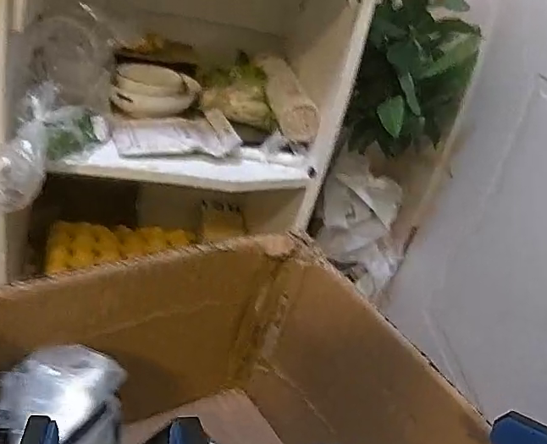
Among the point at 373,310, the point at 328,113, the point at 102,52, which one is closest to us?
the point at 373,310

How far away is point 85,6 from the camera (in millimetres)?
688

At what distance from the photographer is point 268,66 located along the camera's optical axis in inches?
36.52

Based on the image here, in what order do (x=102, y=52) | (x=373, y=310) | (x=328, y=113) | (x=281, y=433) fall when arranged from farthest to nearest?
(x=328, y=113) > (x=102, y=52) > (x=281, y=433) > (x=373, y=310)

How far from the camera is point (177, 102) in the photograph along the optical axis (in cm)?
86.7

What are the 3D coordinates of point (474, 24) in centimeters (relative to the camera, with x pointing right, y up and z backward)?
(41.8, 38.8, -93.0)

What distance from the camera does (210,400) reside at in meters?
0.381

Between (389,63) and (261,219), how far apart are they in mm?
432

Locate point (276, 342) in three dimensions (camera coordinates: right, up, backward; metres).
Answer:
(0.003, -0.084, -0.364)

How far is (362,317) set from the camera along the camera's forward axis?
30.6 centimetres

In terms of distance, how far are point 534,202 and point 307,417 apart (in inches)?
25.22

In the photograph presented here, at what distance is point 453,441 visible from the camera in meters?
0.259

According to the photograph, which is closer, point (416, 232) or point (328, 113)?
point (328, 113)

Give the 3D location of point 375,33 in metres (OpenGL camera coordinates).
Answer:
(0.182, 0.306, -0.812)

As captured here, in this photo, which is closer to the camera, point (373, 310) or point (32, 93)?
point (373, 310)

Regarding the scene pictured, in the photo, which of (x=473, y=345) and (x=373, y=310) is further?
(x=473, y=345)

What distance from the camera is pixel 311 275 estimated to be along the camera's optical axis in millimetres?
334

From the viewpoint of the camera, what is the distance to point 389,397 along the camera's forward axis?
0.294 m

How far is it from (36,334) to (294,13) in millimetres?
881

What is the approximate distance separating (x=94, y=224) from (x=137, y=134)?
0.316 meters

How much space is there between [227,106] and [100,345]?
647 millimetres

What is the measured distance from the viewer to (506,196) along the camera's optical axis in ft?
2.852

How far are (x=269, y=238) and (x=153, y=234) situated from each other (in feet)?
2.528
